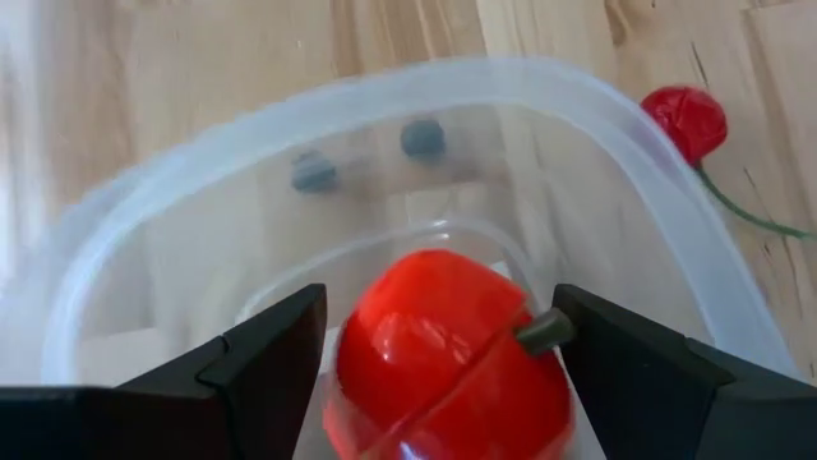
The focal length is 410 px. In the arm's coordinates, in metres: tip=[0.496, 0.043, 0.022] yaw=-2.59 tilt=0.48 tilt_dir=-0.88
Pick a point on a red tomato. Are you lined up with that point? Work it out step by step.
Red tomato: at (446, 352)
Going straight down, the gripper lands at: (450, 305)
Error right in the image ≈ -0.001 m
Error up in the image ≈ -0.008 m
Image right, in the arm's axes = (cos(yaw), sin(yaw)) = (cos(-2.59), sin(-2.59)) = (-0.852, -0.524)
Image up, in the arm's axes = (-sin(yaw), cos(yaw)) = (0.524, -0.852)
Move = error right × image right + error up × image up = -0.001 × (-0.852, -0.524) + (-0.008) × (0.524, -0.852) = (-0.003, 0.007) m
New position = tip + move = (0.496, 0.043) + (-0.003, 0.007) = (0.493, 0.050) m
Distance to move = √((-0.003)² + 0.007²) = 0.008 m
Lined up (within 0.02 m)? 0.008 < 0.02, so yes
